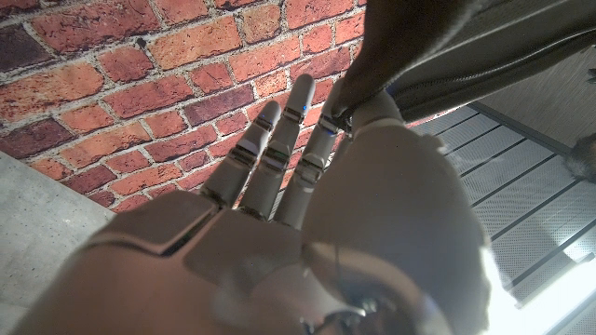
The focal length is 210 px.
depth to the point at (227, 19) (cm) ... 44.0
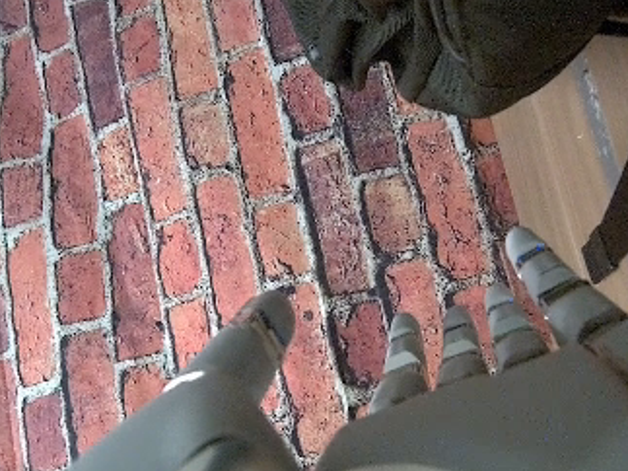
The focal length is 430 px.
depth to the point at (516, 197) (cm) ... 45.8
